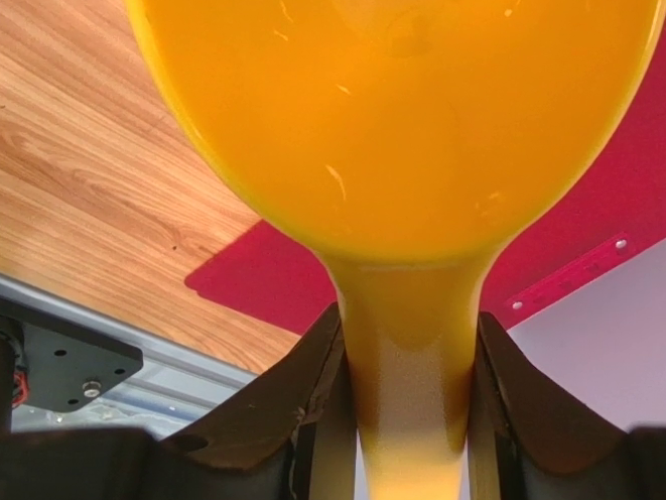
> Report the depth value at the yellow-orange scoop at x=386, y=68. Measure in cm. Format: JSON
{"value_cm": 7.6}
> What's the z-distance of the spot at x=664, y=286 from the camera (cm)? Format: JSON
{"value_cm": 44.4}
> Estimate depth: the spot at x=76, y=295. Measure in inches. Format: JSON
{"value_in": 14.4}
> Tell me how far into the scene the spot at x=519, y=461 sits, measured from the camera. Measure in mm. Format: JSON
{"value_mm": 63}
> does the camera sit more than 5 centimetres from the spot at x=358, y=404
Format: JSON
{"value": true}
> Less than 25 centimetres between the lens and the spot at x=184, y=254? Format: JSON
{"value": false}
